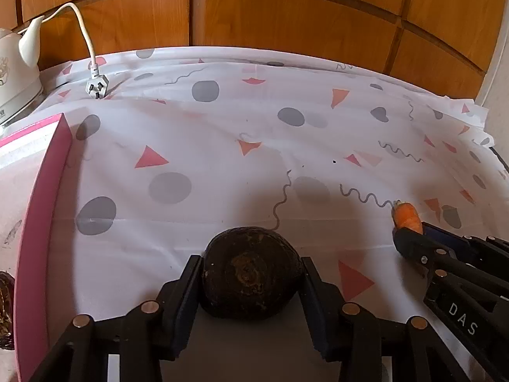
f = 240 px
Scanning the image from left to right, is the dark round fruit located at (252, 272) passed before the carrot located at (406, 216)?
Answer:
yes
If x runs from the photo's left edge rightward, is the carrot's x minus the dark round fruit located at (252, 272)'s x negative?
Answer:
no
If they were exactly equal in size, which would fill less of the frame: the carrot or the dark round fruit located at (252, 272)?
Answer:
the carrot
Suppose a leash fixed at the camera lets a toy go as far as the carrot at most. Could the toy get to the dark round fruit located at (252, 272)?
Answer:
yes
